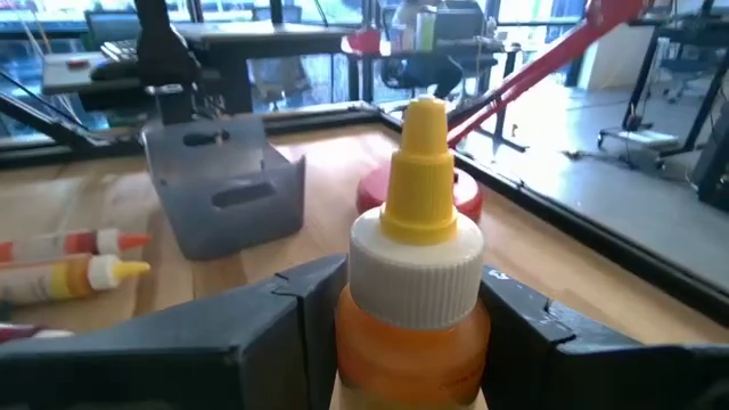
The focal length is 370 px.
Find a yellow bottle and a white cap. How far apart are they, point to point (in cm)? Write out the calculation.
Yellow bottle: pixel (414, 325), depth ≈ 6.8 cm
White cap: pixel (414, 283), depth ≈ 6.5 cm
Offset in the image plane ≈ 0.8 cm
Depth offset = 6.8 − 6.5 = 0.3 cm
Total distance = √(offset in the image plane² + depth offset²) = √(0.8² + 0.3²) = 0.9 cm
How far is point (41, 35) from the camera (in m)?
2.569
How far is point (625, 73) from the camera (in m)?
4.300
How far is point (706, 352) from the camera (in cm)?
3.6
